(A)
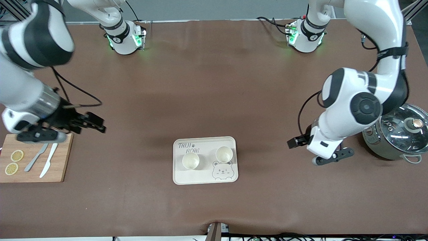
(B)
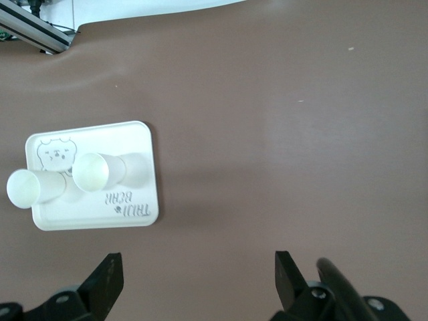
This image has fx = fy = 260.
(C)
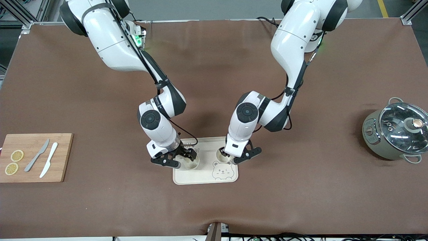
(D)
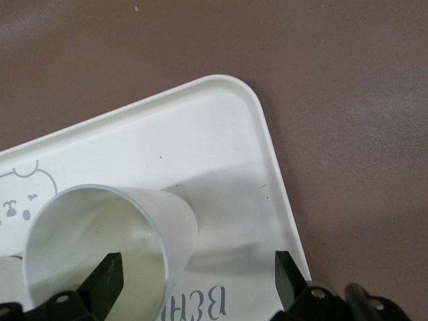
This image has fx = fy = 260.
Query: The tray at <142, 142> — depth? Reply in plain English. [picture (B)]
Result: I'd estimate 21.5 inches.
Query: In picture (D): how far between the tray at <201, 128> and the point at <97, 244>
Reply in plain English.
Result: The distance is about 4.2 inches.
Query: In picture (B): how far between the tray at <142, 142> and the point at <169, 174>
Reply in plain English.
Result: About 3.6 inches apart.
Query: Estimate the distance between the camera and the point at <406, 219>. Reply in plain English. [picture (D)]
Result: Roughly 6.6 inches.
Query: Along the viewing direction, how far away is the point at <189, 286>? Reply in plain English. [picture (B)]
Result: The depth is 21.3 inches.
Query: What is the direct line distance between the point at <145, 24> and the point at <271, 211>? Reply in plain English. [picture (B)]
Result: I'd say 18.4 inches.
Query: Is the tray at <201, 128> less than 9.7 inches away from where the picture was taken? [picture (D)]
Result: yes
